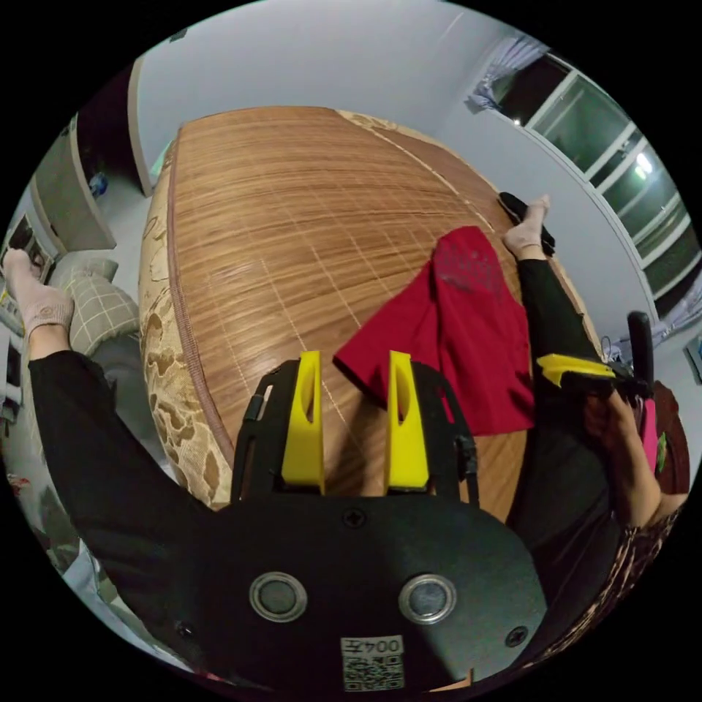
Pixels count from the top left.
How far off is the spot at (521, 431) from whoever took this picture? Give it in centimeters. -> The camera is 29.6 centimeters from the spot at (521, 431).
Which one is closer to the lens, the spot at (505, 414) or the spot at (355, 340), in this image? -> Should be the spot at (355, 340).
distance from camera to the spot at (251, 325)? Give it in centimeters. -> Roughly 20.8 centimeters.
Is the distance from the camera to the spot at (258, 209) smaller than the distance from the camera to the spot at (458, 204)? -> yes
Compute the depth of the spot at (341, 207) in camera coordinates. Give it in centimeters. -> It's roughly 32.3 centimeters from the lens.
Measure the straight-line distance from the spot at (355, 340) to the spot at (505, 414). Give it in centimeters. -> approx 28.2 centimeters
Can you estimate how far the spot at (458, 204) is from the spot at (251, 325)? Give it in centimeters. -> Approximately 69.7 centimeters.
